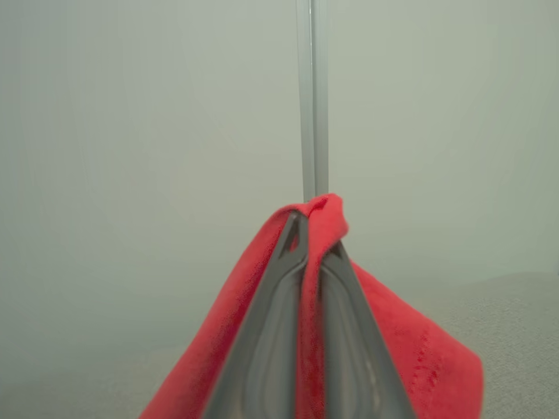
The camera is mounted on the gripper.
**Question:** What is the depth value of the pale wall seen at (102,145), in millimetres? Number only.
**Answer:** 463

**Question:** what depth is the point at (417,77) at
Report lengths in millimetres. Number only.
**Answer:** 526

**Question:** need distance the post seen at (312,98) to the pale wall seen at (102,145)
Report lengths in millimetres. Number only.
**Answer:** 356

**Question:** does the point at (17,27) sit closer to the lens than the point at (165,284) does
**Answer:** Yes

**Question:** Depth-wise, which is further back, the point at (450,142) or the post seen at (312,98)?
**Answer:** point at (450,142)

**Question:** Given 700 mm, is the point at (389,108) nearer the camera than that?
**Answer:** Yes

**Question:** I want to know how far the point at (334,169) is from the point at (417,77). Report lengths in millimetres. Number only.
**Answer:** 241

